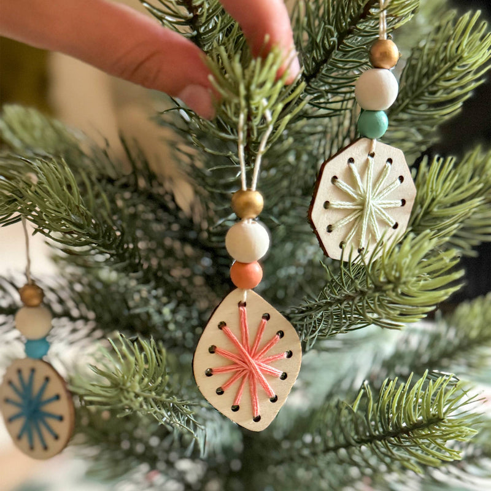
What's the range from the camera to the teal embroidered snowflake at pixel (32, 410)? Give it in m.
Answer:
~0.309 m
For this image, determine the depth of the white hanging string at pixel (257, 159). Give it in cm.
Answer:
~23.4 cm
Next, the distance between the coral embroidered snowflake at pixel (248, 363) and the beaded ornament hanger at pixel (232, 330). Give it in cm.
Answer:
~1.3 cm
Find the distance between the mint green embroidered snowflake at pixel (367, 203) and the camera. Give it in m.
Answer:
~0.259 m
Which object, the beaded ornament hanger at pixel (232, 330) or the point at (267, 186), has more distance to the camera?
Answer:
the point at (267, 186)
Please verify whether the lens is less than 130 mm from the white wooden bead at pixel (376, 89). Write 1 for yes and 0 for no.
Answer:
0
